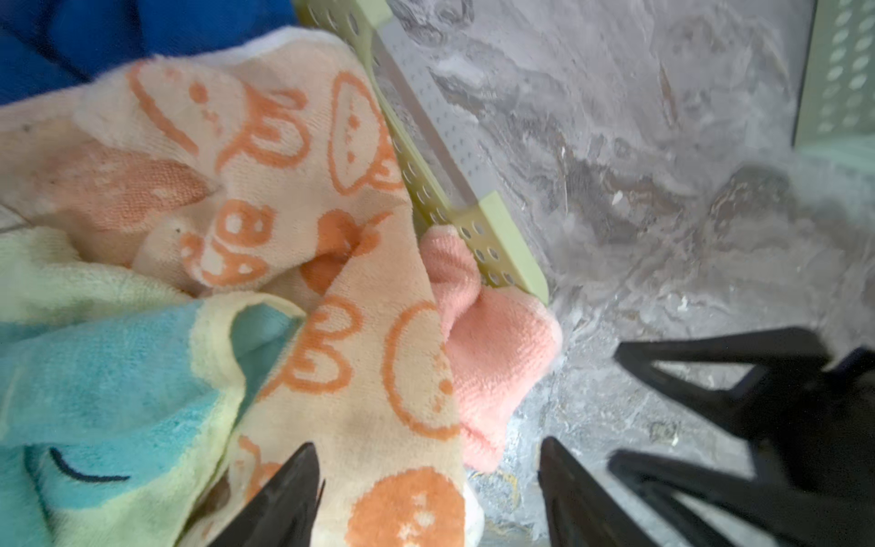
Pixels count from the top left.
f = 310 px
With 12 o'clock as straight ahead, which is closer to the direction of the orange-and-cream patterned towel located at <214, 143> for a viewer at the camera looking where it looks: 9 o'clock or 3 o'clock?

9 o'clock

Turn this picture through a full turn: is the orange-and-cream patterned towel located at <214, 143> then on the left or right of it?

left

